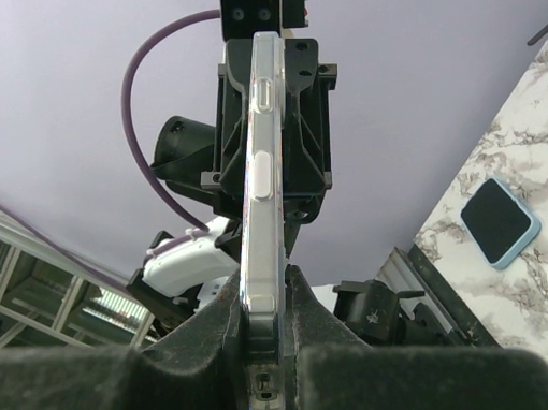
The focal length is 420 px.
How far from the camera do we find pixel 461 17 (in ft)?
2.233

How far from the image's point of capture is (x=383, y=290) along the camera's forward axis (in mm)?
487

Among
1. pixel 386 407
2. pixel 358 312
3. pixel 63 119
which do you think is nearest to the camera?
pixel 386 407

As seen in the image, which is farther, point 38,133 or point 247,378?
point 38,133

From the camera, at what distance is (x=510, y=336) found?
1.390ft

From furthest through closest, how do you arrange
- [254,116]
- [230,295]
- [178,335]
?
[254,116]
[230,295]
[178,335]

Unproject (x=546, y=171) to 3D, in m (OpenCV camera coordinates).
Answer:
(0.333, -0.042, 0.500)

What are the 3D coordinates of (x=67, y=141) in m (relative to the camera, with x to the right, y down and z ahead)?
(-0.359, -0.111, 0.745)

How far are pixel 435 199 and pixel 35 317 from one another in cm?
244.6

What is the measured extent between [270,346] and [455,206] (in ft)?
2.076

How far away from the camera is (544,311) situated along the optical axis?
0.400 m

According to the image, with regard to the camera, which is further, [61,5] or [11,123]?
[11,123]

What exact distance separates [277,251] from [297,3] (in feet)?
0.784

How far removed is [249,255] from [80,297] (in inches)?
106.65

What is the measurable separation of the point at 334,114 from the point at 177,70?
272mm

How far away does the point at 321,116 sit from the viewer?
261 mm

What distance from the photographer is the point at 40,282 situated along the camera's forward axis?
8.418 feet

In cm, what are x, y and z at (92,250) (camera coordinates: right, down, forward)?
(-33.7, 8.6, 79.3)

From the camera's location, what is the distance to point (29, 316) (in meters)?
2.418

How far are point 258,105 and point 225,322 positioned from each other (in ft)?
0.269

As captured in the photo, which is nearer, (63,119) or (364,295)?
(364,295)

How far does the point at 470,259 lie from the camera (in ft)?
1.827

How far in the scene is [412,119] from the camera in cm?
72.2
